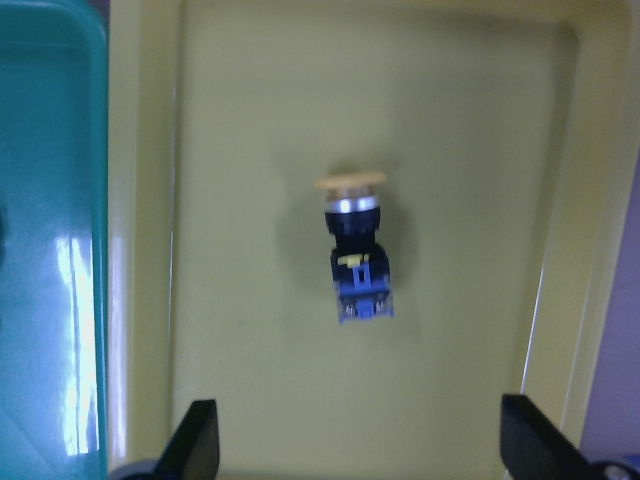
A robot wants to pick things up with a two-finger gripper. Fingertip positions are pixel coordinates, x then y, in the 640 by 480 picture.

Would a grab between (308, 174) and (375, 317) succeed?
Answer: Yes

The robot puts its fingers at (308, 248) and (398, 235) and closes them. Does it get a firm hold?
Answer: Yes

